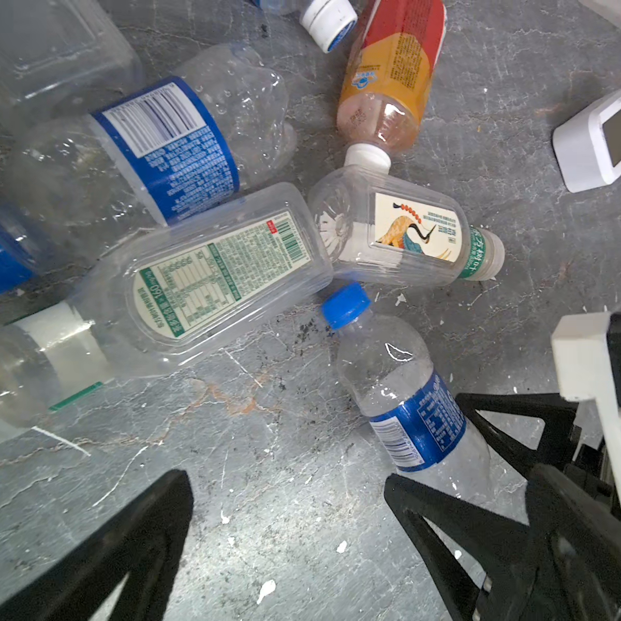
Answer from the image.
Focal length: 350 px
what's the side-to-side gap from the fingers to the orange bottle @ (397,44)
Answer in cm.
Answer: Just about 2.7 centimetres to the right.
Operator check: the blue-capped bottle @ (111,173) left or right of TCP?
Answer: I'm going with left.
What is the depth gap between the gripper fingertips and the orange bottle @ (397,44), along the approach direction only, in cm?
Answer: It's 20.3 centimetres.
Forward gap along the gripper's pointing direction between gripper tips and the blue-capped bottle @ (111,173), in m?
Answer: Approx. 0.089 metres.
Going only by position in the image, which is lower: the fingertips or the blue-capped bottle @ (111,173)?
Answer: In the image, the fingertips appear lower than the blue-capped bottle @ (111,173).
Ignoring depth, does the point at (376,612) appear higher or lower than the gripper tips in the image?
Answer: In the image, the point at (376,612) appears lower than the gripper tips.
